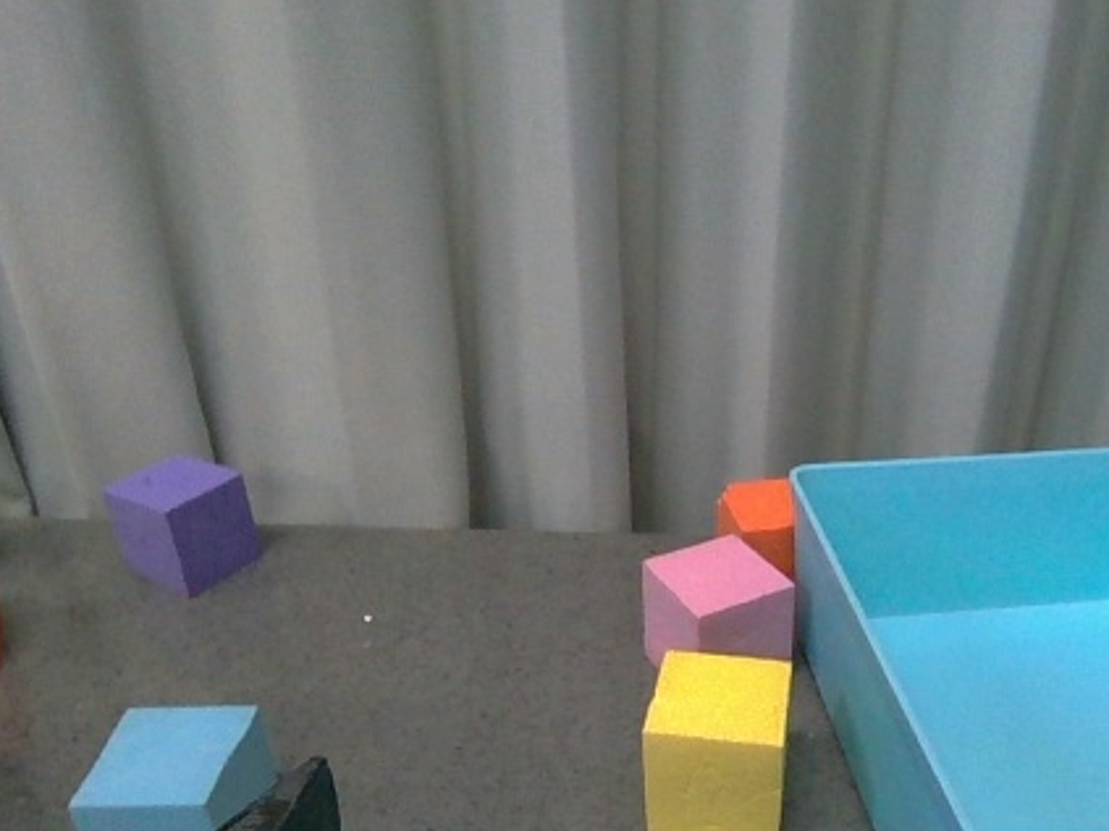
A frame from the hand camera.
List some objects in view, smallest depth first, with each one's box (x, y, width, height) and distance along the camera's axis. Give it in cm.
- pink cube: [642, 535, 152, 131]; 52.7 cm
- orange cube: [716, 477, 81, 102]; 61.2 cm
- purple cube: [105, 456, 157, 142]; 62.8 cm

